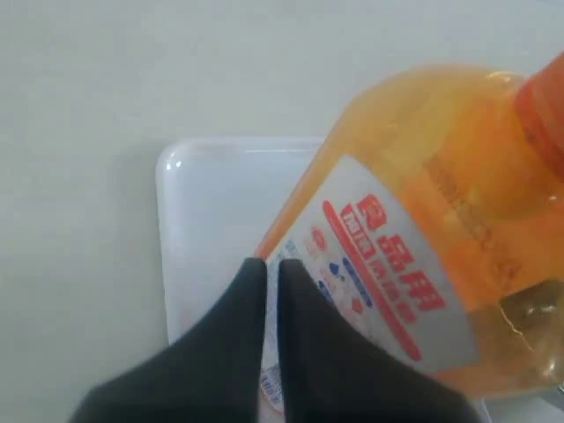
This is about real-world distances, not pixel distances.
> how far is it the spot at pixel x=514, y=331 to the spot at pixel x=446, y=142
roughly 4.6 centimeters
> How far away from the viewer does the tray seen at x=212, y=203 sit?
roughly 31.5 centimeters
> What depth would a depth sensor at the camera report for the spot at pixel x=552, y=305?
roughly 10.1 centimeters
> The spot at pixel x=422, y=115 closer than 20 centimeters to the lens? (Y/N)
Y
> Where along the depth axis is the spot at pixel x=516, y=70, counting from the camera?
roughly 52.4 centimeters
